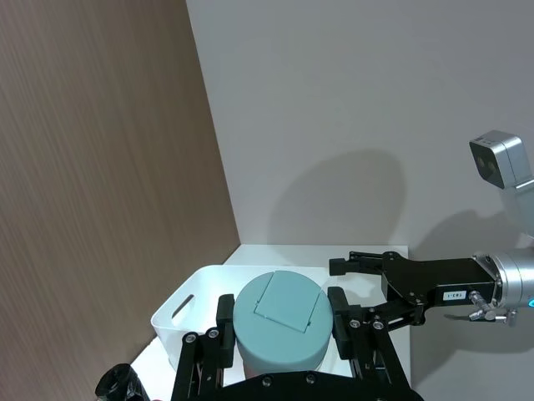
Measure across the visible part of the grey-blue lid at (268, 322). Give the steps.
True size ≈ 4.9 cm
Edges: (233, 327), (331, 315)
Apparent size = √((331 − 233)² + (327 − 315)²) = 99 px
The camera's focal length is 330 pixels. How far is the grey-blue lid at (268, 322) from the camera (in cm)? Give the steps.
Depth = focal length × true size / apparent size = 330 × 4.9 / 99 = 16.3 cm
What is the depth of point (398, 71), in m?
0.705
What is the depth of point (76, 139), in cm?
54.4
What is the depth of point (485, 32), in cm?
63.2
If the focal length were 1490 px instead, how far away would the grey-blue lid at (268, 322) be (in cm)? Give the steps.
Depth = focal length × true size / apparent size = 1490 × 4.9 / 99 = 73.7 cm
